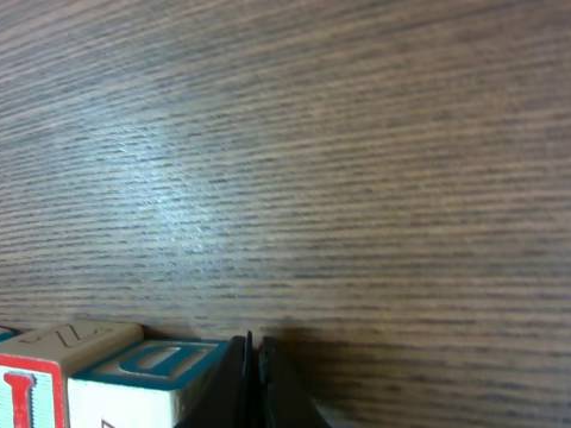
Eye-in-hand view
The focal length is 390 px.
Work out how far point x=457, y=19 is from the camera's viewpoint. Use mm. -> Its depth is about 89 mm.
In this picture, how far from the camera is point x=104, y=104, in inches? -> I'd say 4.6 in.
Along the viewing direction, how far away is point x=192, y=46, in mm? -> I'd estimate 108 mm.
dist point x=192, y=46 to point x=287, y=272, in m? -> I get 0.069 m.
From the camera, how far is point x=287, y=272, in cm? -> 10.1 cm from the camera.
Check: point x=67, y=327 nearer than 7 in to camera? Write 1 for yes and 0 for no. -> 1
